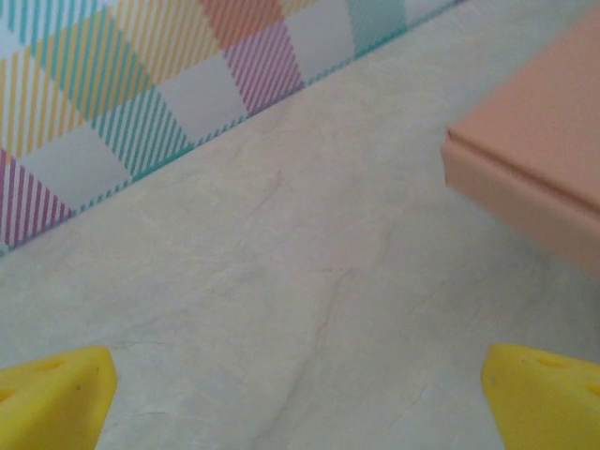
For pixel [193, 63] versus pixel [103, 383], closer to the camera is pixel [103, 383].
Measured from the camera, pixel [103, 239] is 40.4 centimetres away.
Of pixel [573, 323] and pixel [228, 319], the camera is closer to pixel [573, 323].
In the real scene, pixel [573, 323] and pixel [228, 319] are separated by 24.2 centimetres, point to point.
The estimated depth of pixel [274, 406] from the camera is 24.9 centimetres.
